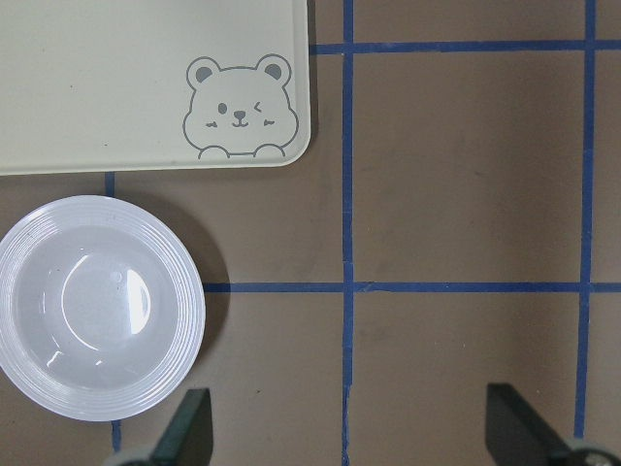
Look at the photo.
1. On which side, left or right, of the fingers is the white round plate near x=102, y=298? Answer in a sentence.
To bring the tool in line with the white round plate near x=102, y=298, nudge it left.
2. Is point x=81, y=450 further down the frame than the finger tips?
Yes.
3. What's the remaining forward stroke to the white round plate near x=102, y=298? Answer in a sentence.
To be level with the white round plate near x=102, y=298, the gripper must still advance 301 millimeters.
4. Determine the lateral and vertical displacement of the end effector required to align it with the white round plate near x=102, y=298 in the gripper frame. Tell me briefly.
Go 230 millimeters to the left and 37 millimeters down.
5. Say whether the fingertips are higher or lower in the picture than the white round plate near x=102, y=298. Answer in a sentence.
The fingertips are lower in the picture.
